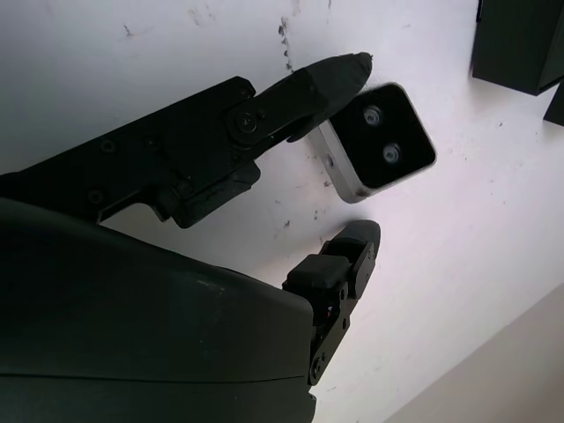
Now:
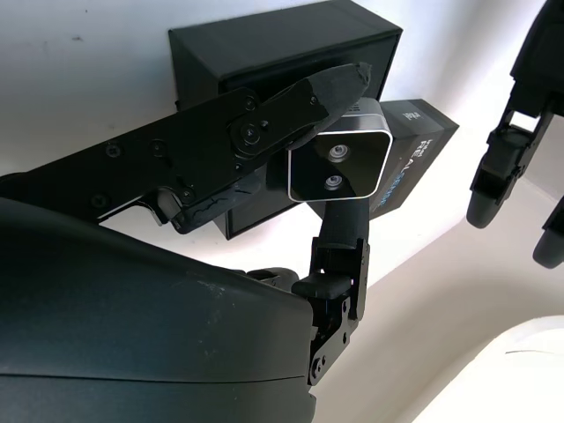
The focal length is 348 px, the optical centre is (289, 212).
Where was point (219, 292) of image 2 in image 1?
on the gripper
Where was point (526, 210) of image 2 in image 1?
out of view
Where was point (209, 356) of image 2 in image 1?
on the gripper
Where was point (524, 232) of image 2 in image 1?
out of view
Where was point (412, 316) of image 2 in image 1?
out of view
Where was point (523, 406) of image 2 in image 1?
out of view
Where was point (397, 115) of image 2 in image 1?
out of view
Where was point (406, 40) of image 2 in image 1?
out of view
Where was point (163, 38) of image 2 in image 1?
out of view
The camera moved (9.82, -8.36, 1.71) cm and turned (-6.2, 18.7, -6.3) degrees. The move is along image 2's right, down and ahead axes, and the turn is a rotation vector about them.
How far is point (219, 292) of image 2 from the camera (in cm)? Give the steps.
Match in image 1: it moves with the camera, so can't triangulate
Estimated depth ≈ 7.0 cm
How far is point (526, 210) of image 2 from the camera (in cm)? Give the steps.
Match in image 1: out of view, so can't triangulate
Estimated depth ≈ 90.9 cm
